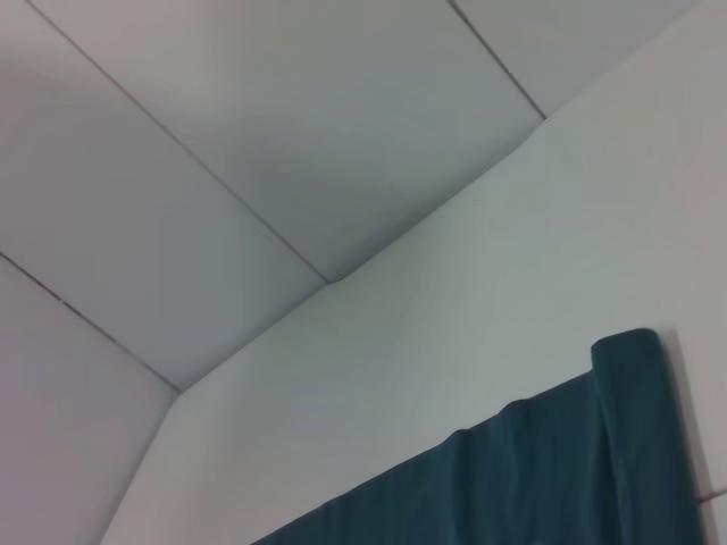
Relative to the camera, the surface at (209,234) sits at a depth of 103.2 cm.
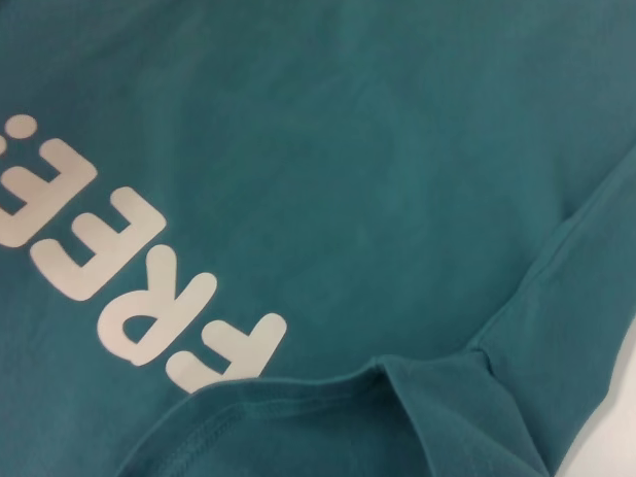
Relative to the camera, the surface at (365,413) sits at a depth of 25.9 cm.
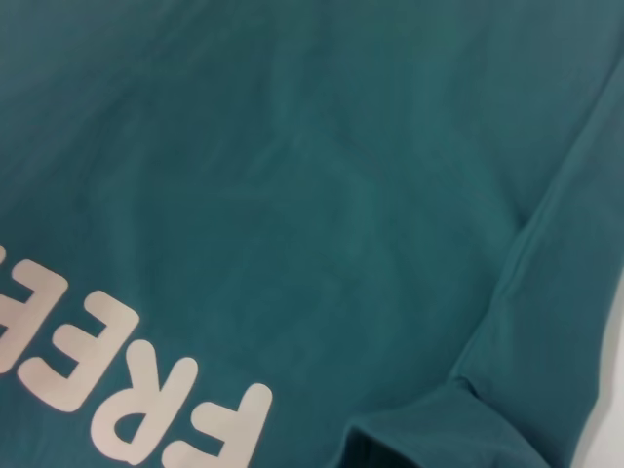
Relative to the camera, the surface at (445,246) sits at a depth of 30.2 cm.
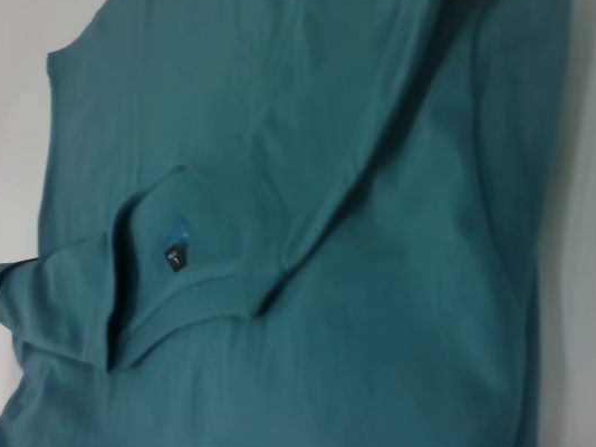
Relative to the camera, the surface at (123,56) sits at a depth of 52.7 cm.
